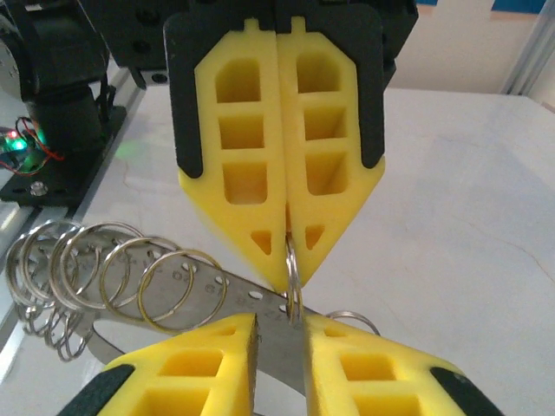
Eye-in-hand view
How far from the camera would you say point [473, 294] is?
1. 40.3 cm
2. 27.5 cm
2
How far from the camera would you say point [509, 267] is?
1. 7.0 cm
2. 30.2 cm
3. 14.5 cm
2
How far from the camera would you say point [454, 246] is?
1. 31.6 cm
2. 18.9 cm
1
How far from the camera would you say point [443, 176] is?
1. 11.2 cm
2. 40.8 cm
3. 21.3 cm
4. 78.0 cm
2
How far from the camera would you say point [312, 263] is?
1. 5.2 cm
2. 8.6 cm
2
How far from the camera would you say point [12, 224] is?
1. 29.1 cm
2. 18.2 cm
1
